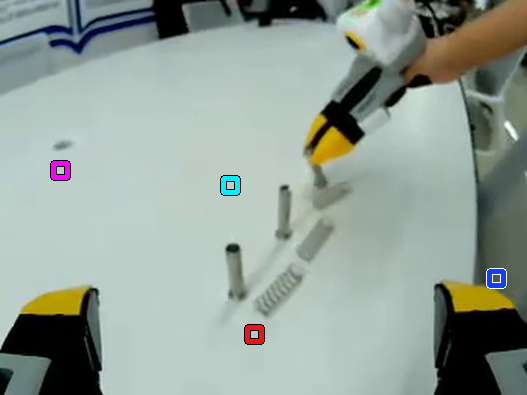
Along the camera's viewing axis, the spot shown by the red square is 9 inches out.
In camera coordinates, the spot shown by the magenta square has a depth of 16 inches.
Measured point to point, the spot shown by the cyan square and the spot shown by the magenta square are 10 inches apart.
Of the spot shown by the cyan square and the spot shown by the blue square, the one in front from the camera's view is the spot shown by the blue square.
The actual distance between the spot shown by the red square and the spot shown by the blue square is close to 10 inches.
